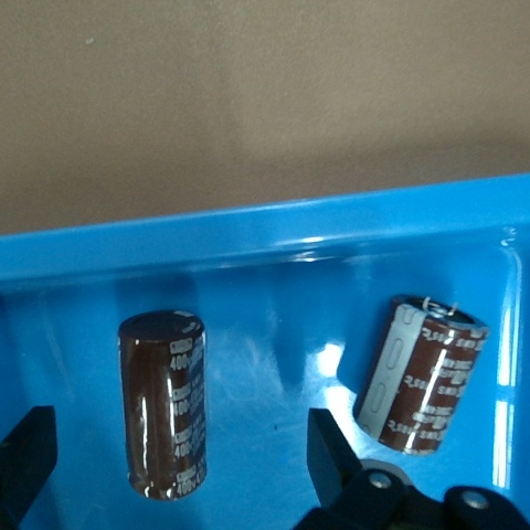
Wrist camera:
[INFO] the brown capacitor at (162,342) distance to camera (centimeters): 13
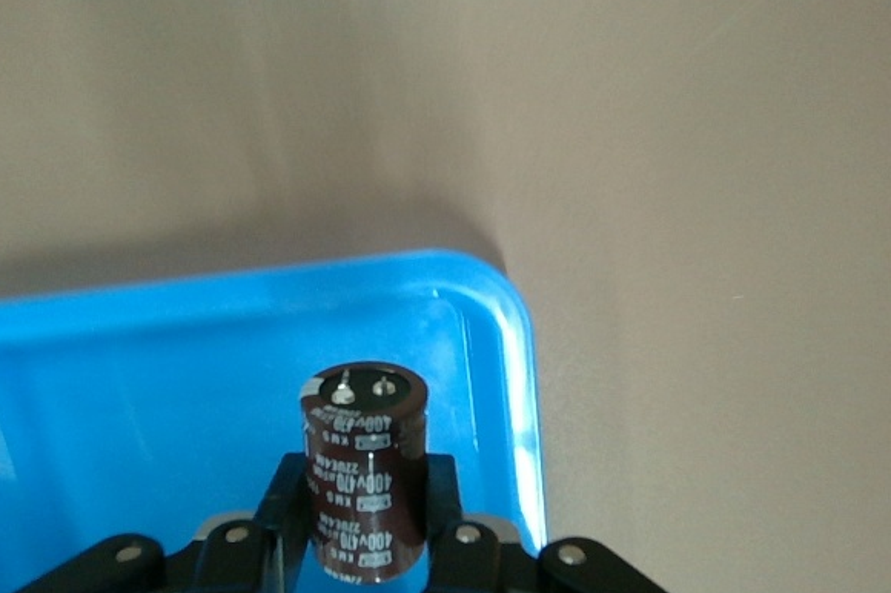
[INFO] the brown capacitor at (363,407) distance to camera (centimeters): 13
